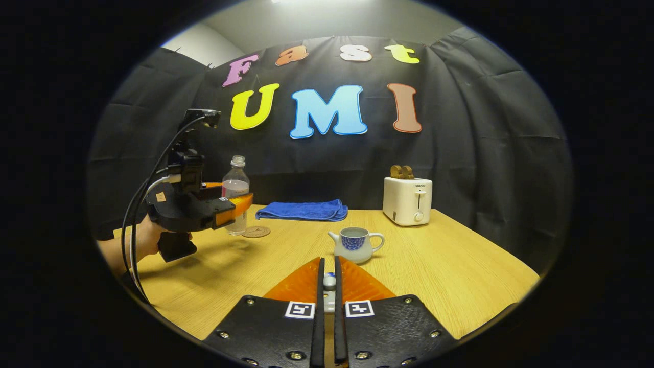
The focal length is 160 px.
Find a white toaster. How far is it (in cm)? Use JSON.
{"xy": [407, 192], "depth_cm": 44.7}
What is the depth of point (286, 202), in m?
0.748
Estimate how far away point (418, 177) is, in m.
0.659
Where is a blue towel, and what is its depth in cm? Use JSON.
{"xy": [328, 211], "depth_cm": 58.4}
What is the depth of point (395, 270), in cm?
25.5
